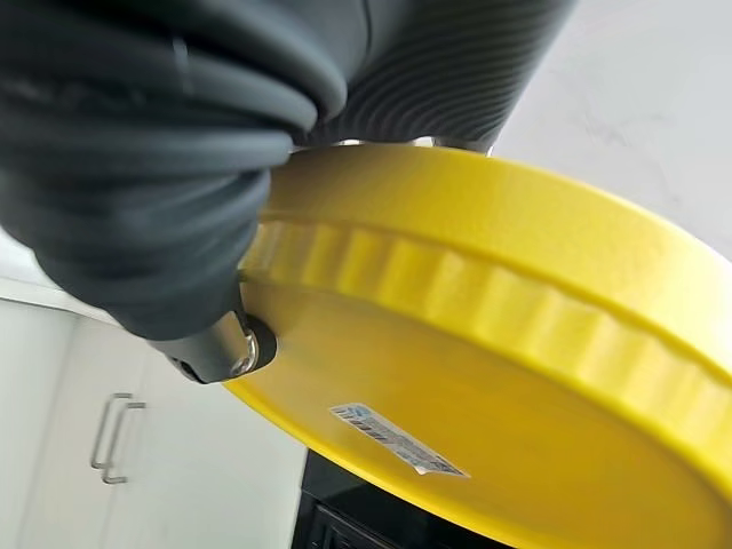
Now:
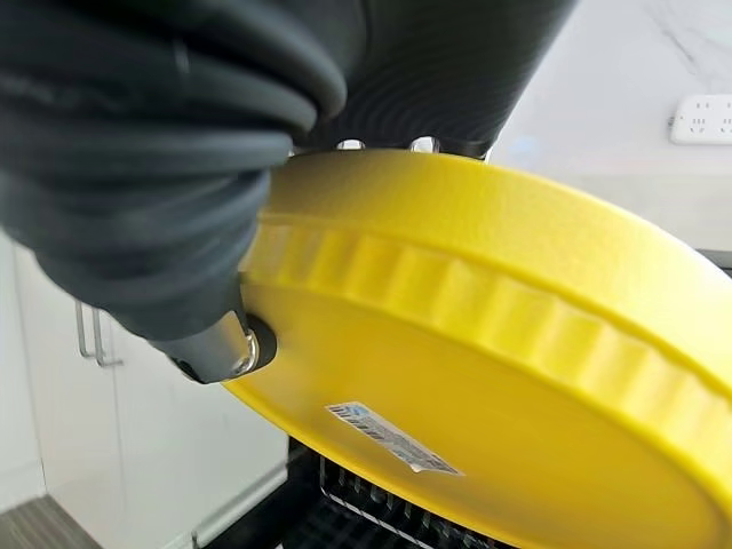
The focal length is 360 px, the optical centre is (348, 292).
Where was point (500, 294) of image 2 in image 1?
moved
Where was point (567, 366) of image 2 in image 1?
moved
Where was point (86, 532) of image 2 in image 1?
out of view
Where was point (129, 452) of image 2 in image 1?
out of view
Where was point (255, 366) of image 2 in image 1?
on the gripper
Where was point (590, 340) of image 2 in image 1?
moved
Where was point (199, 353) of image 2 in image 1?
on the gripper
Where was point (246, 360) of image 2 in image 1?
on the gripper
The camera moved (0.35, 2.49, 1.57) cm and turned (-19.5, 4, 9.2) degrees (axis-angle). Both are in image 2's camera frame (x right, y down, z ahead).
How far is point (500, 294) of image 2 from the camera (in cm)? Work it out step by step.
Same point in image 1: it moved, so can't triangulate
Depth ≈ 6.1 cm
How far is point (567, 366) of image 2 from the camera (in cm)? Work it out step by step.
Same point in image 1: it moved, so can't triangulate
Depth ≈ 5.8 cm
